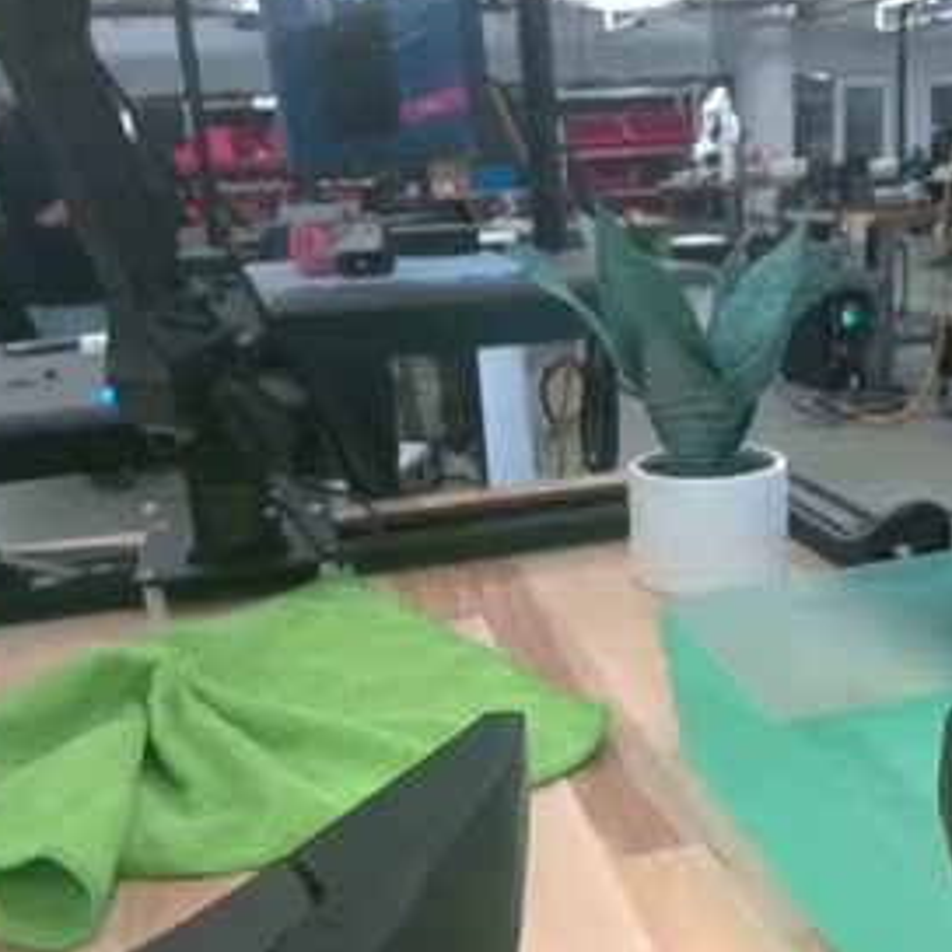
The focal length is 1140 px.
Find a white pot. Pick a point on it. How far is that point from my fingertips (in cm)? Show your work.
Where the fingertips would meet: at (734, 753), depth ~ 10.9 cm
White pot: at (705, 519), depth ~ 66.9 cm
Ahead = object depth - fingertip depth = 66.9 - 10.9 = 56.0 cm
Right of the fingertips ~ 3.7 cm
Down from the fingertips ~ -4.2 cm
Total distance = sqrt(ahead**2 + right**2 + down**2) = sqrt(56.0**2 + 3.7**2 + (-4.2)**2) = 56.3 cm
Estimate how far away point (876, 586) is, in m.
0.524
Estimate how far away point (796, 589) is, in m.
0.511
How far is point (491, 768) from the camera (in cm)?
9.0
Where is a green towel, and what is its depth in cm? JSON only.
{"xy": [152, 764], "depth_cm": 50.4}
